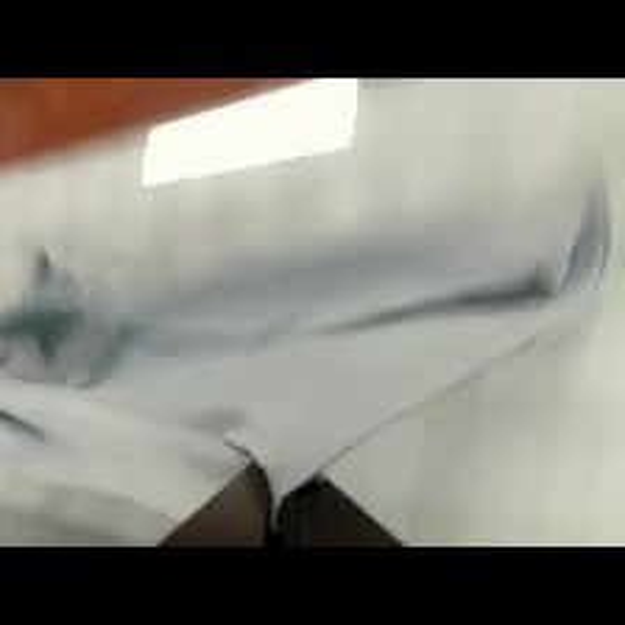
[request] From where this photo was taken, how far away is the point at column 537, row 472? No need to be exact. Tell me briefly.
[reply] The camera is separated from the point at column 537, row 472 by 42 cm.
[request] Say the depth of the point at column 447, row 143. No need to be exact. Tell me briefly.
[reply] The estimated depth of the point at column 447, row 143 from the camera is 44 cm.
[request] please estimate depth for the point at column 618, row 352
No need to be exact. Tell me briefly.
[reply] The point at column 618, row 352 has a depth from the camera of 41 cm.
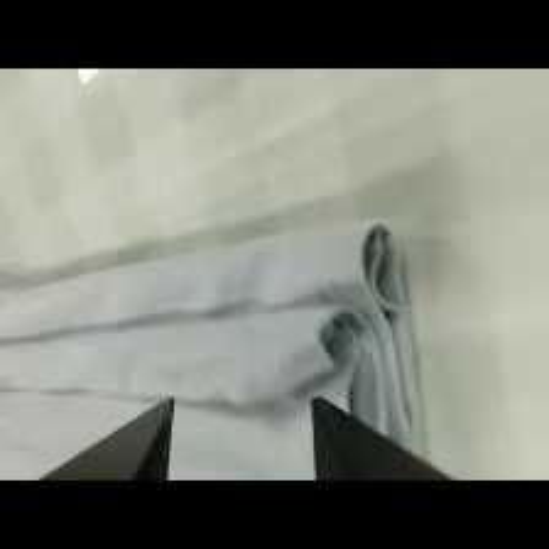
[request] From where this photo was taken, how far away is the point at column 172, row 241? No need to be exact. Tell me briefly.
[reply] The camera is separated from the point at column 172, row 241 by 29 cm.
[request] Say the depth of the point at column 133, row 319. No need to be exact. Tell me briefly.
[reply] The estimated depth of the point at column 133, row 319 from the camera is 32 cm.
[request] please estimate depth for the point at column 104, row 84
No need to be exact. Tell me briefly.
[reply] The point at column 104, row 84 has a depth from the camera of 30 cm.
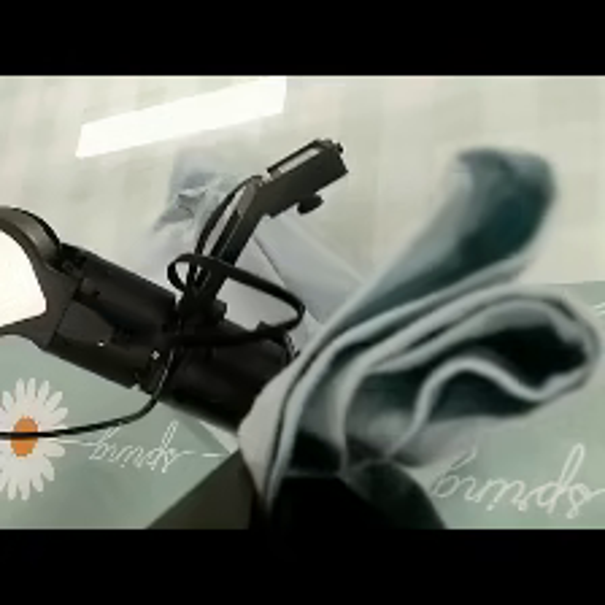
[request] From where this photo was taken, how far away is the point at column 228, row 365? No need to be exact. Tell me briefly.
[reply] The camera is separated from the point at column 228, row 365 by 38 cm.
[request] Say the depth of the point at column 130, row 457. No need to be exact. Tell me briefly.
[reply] The estimated depth of the point at column 130, row 457 from the camera is 55 cm.
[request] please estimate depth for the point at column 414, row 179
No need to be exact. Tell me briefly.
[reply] The point at column 414, row 179 has a depth from the camera of 48 cm.
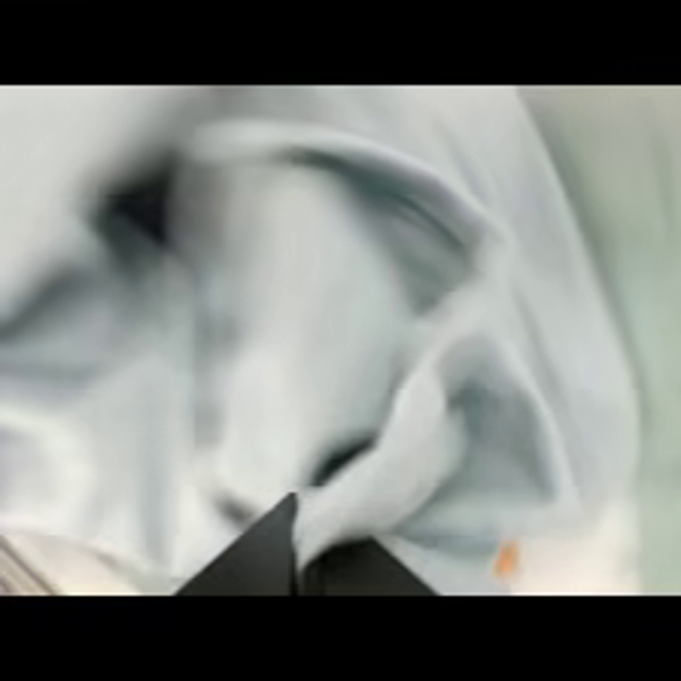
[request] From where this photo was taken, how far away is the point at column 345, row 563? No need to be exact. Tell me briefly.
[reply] The camera is separated from the point at column 345, row 563 by 15 cm.
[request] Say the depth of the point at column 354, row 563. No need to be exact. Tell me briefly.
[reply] The estimated depth of the point at column 354, row 563 from the camera is 14 cm.
